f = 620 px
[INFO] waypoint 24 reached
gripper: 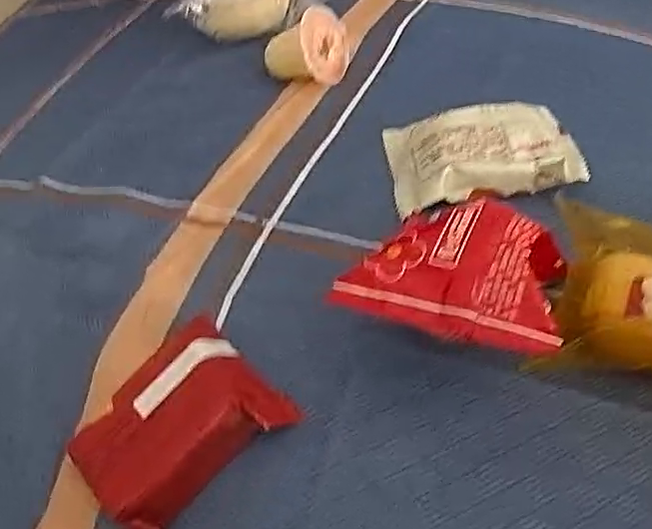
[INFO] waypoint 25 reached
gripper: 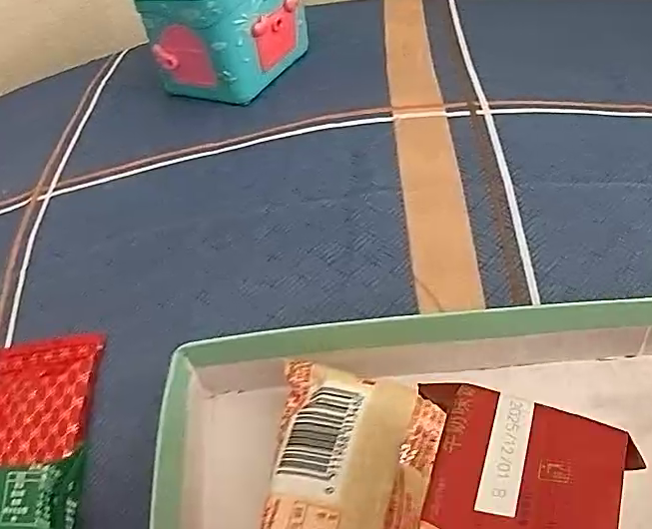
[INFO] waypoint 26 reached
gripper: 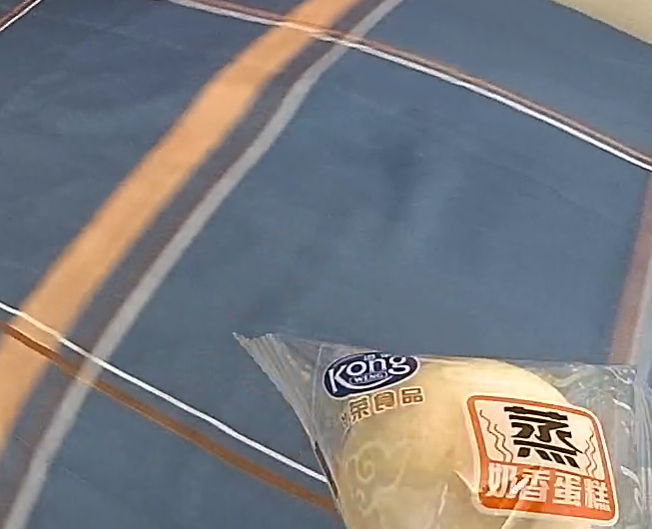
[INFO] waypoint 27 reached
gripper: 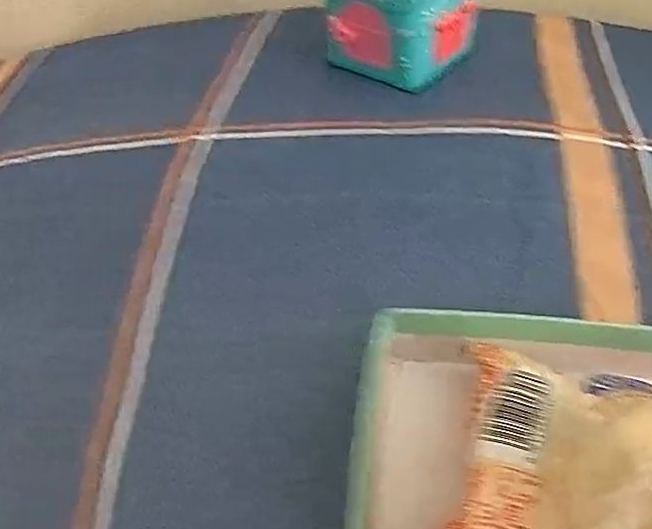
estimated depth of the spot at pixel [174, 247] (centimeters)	29.2
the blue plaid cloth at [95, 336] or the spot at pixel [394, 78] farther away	spot at pixel [394, 78]
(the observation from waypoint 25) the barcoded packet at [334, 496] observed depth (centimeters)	15.3
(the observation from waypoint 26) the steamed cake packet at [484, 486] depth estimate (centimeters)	9.4
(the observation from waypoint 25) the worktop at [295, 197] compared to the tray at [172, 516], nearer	tray
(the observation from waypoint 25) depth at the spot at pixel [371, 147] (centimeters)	29.6
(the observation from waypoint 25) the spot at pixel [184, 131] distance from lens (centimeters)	33.7
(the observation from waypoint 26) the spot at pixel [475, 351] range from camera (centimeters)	23.4
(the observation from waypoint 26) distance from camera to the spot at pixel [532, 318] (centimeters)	24.4
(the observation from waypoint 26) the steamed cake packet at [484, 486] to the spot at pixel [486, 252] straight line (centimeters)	17.9
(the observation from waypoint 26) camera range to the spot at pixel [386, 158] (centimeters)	29.1
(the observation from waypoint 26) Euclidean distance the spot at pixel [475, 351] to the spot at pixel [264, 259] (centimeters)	9.4
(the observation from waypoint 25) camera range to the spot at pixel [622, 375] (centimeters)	19.9
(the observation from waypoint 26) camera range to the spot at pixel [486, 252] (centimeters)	26.2
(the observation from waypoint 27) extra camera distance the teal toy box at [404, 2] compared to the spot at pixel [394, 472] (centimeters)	10.3
